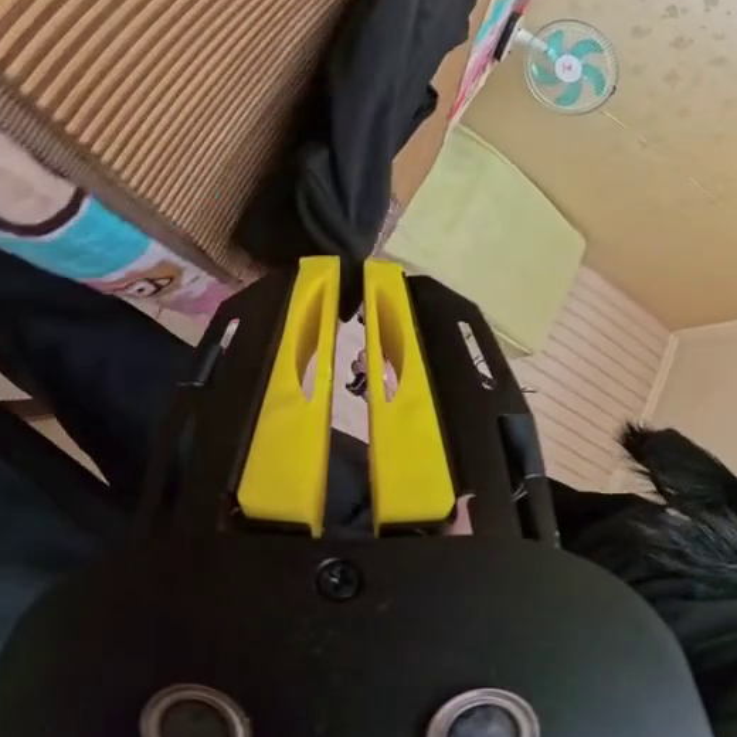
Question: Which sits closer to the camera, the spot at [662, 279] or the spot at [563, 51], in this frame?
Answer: The spot at [563, 51]

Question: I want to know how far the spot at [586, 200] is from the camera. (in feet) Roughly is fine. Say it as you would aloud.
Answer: Seven feet

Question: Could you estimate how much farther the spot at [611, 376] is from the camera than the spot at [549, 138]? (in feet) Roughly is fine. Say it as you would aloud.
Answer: Four feet

